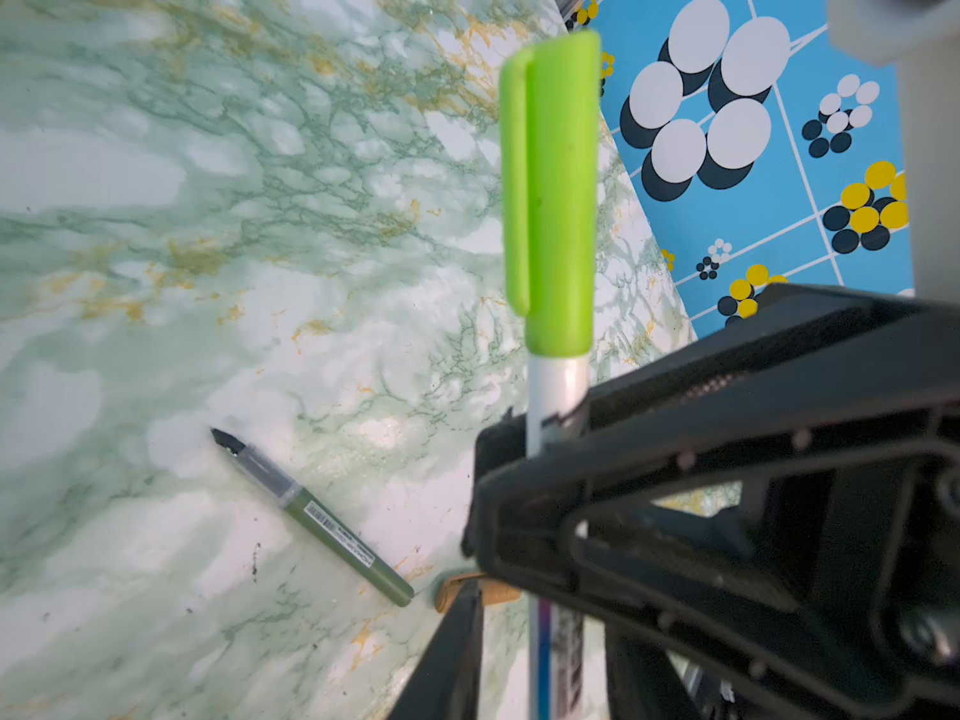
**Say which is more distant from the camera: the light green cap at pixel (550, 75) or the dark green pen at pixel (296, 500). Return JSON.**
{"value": "dark green pen"}

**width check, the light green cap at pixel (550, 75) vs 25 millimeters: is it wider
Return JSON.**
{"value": false}

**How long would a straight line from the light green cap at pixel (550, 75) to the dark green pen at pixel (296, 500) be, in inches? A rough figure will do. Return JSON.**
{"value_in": 8}

